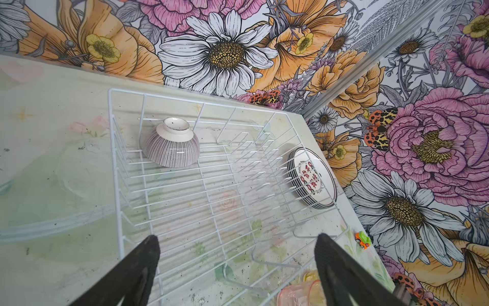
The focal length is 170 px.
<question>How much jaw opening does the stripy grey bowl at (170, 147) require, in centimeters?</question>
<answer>About 8.8 cm</answer>
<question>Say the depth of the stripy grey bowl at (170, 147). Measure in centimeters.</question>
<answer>About 31.3 cm</answer>
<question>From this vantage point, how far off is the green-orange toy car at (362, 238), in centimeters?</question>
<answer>About 58.7 cm</answer>
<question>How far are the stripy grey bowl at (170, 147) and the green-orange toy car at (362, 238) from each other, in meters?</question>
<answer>About 0.679 m</answer>
